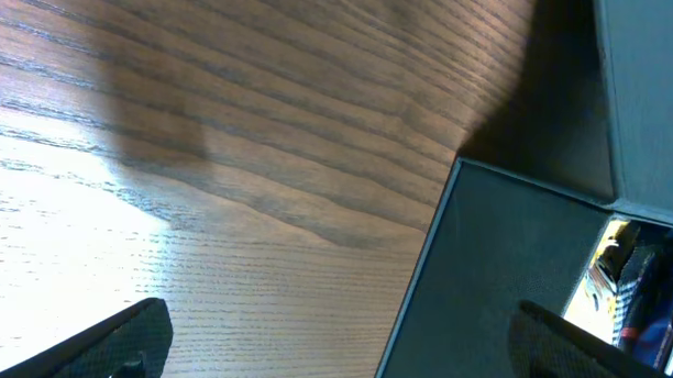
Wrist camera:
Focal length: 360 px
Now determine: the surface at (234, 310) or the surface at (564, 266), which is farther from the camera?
the surface at (234, 310)

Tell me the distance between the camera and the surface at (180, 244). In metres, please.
0.151 metres

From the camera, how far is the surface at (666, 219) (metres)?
0.144 metres

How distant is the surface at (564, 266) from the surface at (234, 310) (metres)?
0.147 metres

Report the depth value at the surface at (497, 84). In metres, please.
0.194 metres

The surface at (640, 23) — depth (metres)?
0.153 metres

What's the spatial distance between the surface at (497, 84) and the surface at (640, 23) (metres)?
0.062 metres

